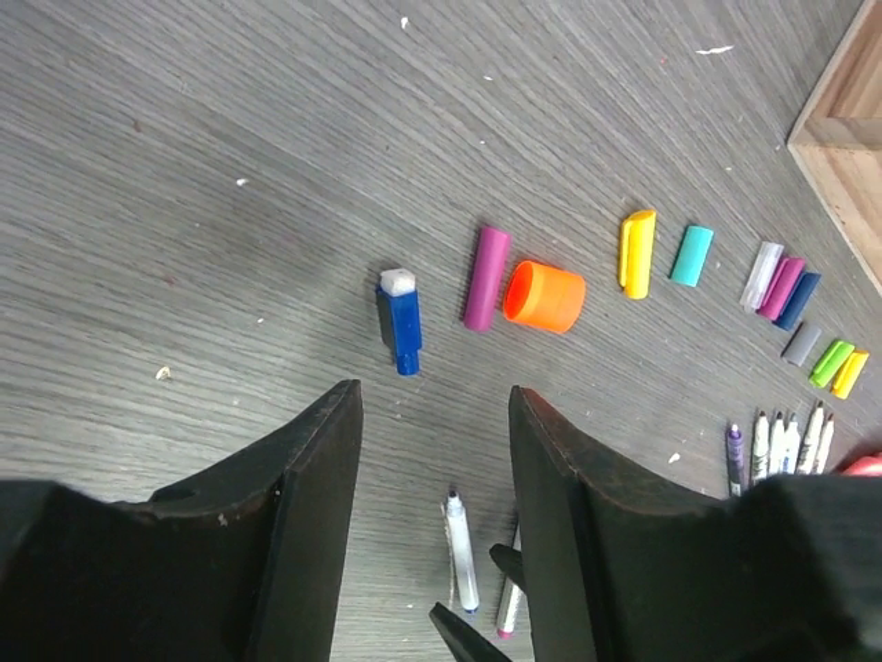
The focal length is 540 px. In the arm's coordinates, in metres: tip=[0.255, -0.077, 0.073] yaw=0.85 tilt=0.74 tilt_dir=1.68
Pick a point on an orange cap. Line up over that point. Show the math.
Orange cap: pixel (546, 295)
Where the gripper would land: (346, 327)
Error right in the picture ~ 0.082 m
Error up in the picture ~ 0.005 m
Picture right, in the arm's axes = (cos(yaw), sin(yaw)) = (cos(0.85), sin(0.85)) = (0.660, 0.751)
Picture up, in the arm's axes = (-sin(yaw), cos(yaw)) = (-0.751, 0.660)
Move = error right * picture right + error up * picture up = 0.082 * (0.660, 0.751) + 0.005 * (-0.751, 0.660) = (0.050, 0.065) m
Target = tip + move = (0.255, -0.077) + (0.050, 0.065) = (0.305, -0.012) m
Distance to move = sqrt(0.050**2 + 0.065**2) = 0.082 m
Lined up before the move (within 0.02 m)? 0.082 >= 0.02, so no
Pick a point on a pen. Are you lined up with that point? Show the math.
Pen: pixel (458, 524)
Where the gripper would land: (346, 327)
Error right in the picture ~ 0.050 m
Error up in the picture ~ -0.109 m
Picture right, in the arm's axes = (cos(yaw), sin(yaw)) = (cos(0.85), sin(0.85)) = (0.660, 0.751)
Picture up, in the arm's axes = (-sin(yaw), cos(yaw)) = (-0.751, 0.660)
Move = error right * picture right + error up * picture up = 0.050 * (0.660, 0.751) + (-0.109) * (-0.751, 0.660) = (0.115, -0.034) m
Target = tip + move = (0.255, -0.077) + (0.115, -0.034) = (0.370, -0.111) m
Distance to move = sqrt(0.115**2 + (-0.034)**2) = 0.120 m
Lined up (within 0.02 m)? 0.120 >= 0.02, so no
